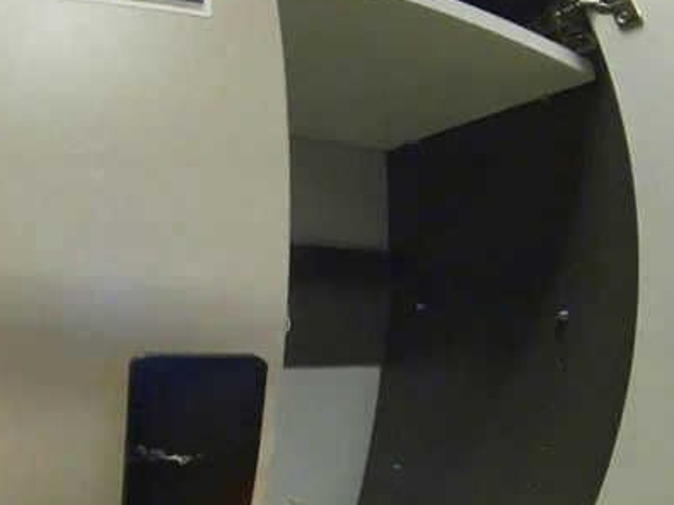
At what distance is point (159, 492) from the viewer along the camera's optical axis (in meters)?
0.09

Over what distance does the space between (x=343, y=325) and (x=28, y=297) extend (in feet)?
1.26

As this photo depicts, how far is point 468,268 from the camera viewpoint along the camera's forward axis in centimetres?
41.6

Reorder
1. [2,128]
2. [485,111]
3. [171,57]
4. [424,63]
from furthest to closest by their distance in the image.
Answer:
[485,111] > [424,63] > [171,57] > [2,128]

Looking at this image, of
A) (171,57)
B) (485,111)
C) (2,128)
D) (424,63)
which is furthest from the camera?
(485,111)

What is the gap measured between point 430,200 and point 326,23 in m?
0.23

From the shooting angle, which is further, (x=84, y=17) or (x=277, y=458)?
(x=277, y=458)

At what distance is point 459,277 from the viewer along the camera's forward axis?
16.66 inches

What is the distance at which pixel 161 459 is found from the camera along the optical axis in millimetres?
93

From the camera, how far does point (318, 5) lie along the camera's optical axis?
0.23 m

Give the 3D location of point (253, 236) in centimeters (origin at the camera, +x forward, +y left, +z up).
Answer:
(14.1, 2.2, 0.5)

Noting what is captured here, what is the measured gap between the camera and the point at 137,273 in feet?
0.41

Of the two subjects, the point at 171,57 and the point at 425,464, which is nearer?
the point at 171,57

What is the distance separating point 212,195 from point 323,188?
34.5cm

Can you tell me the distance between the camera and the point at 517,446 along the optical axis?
1.127ft

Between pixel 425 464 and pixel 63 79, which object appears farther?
pixel 425 464

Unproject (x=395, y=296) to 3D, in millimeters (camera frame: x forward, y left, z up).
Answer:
(498, -54, -43)

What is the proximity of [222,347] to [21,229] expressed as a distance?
61mm

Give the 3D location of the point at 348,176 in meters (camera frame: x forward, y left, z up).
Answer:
(0.489, -0.014, 0.075)

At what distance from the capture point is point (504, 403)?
1.196ft

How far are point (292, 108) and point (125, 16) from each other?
0.26 m

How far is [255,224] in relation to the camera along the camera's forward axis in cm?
14.2
